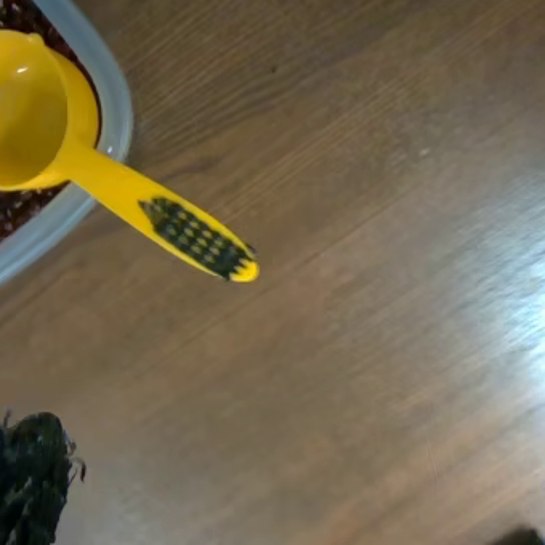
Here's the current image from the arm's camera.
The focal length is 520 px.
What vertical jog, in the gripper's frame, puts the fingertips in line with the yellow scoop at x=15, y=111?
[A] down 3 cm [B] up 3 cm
[B]
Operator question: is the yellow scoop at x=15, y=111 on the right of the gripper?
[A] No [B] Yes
[A]
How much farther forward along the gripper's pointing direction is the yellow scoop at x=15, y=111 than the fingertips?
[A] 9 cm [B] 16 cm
[B]
